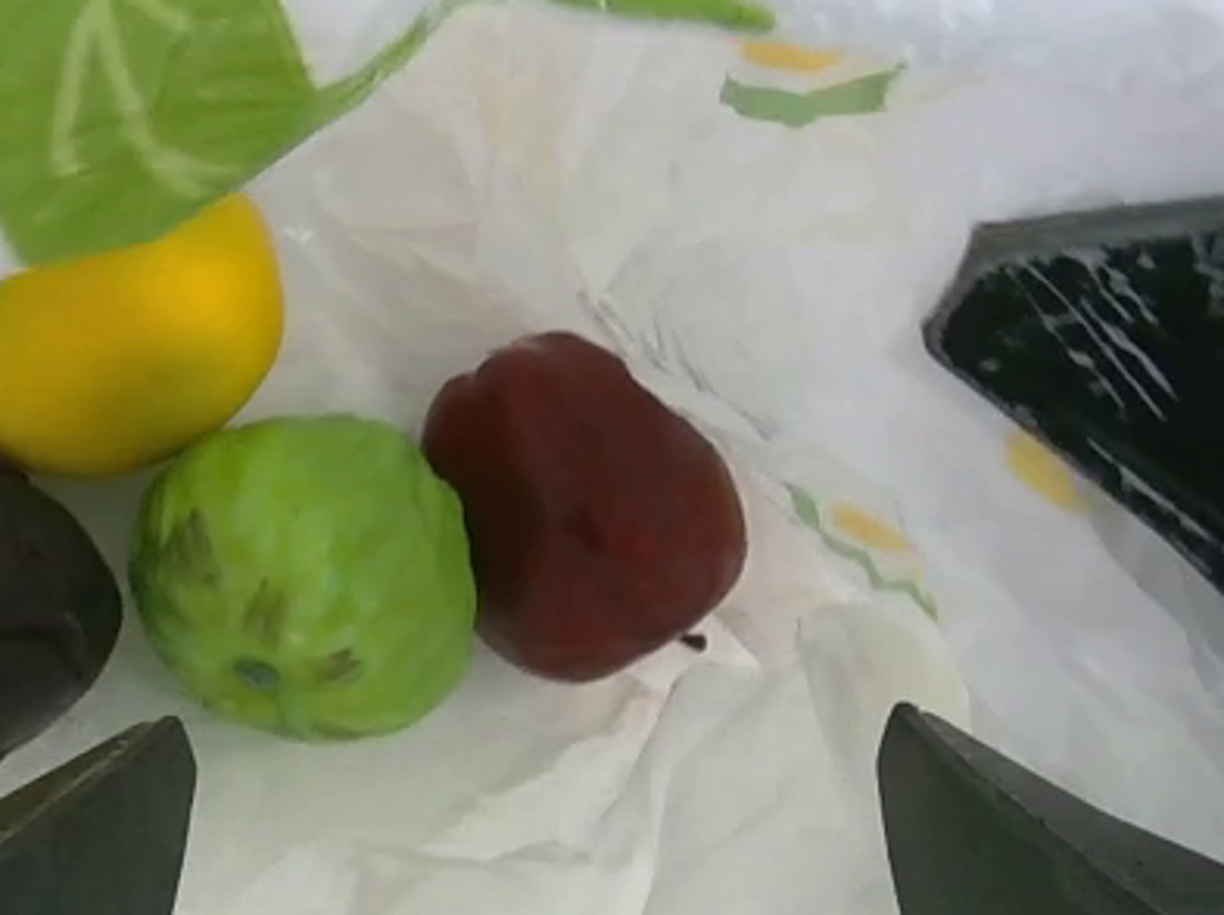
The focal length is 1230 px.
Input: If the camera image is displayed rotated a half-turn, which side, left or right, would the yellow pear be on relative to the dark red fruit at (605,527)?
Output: Right
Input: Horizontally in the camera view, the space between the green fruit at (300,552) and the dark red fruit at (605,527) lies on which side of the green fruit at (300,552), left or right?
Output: Right
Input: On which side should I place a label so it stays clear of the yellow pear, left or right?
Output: Right
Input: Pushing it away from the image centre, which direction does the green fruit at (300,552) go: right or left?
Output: Left
